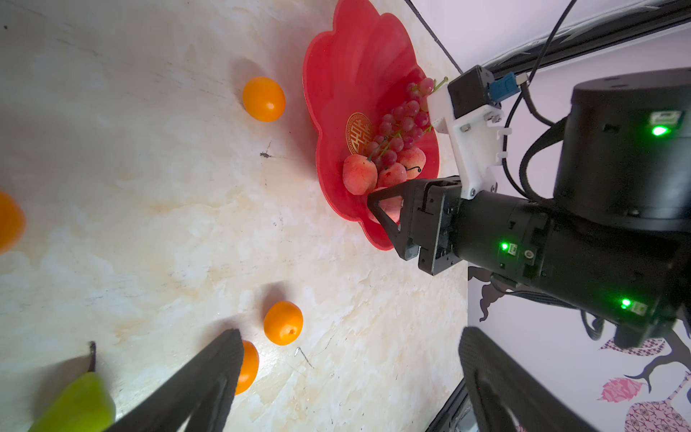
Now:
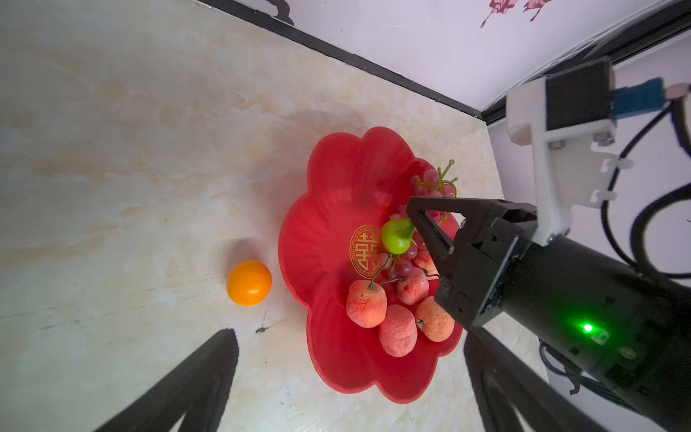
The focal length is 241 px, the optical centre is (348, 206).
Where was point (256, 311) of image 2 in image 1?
[262, 135]
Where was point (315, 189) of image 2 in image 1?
[335, 38]
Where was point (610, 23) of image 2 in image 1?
[587, 14]
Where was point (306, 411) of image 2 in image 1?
[293, 240]
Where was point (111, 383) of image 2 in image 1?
[128, 130]
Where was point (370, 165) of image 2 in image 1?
[377, 55]
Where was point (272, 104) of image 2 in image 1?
out of view
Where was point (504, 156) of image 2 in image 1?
hidden
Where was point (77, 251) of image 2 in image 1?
out of view
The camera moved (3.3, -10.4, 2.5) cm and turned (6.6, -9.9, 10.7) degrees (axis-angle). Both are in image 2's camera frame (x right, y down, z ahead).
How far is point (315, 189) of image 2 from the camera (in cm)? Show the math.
In image 1: (335, 38)
Lens distortion: small, but non-square pixels can throw off triangulation
Estimated depth ≈ 21.5 cm
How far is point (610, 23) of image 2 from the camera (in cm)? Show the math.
In image 1: (587, 14)
Lens distortion: small, but non-square pixels can throw off triangulation
Estimated depth ≈ 44.4 cm
